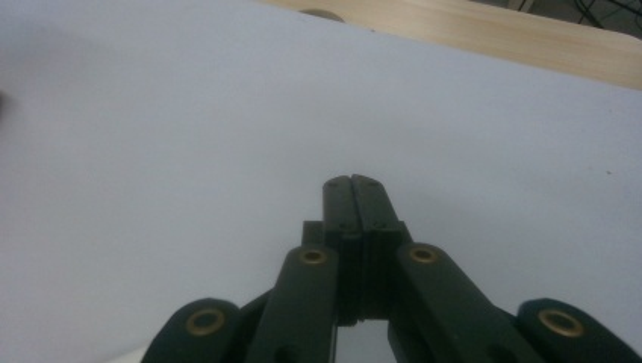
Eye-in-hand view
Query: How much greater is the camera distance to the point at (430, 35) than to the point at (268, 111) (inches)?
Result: roughly 2.7 inches
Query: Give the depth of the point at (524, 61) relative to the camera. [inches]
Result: roughly 9.4 inches
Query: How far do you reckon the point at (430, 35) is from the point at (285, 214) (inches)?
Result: roughly 7.5 inches
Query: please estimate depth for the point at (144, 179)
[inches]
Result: roughly 6.3 inches
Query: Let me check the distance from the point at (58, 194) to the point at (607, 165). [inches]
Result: roughly 10.8 inches
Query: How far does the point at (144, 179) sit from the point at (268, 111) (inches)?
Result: roughly 2.9 inches
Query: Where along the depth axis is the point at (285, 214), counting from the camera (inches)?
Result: roughly 6.0 inches
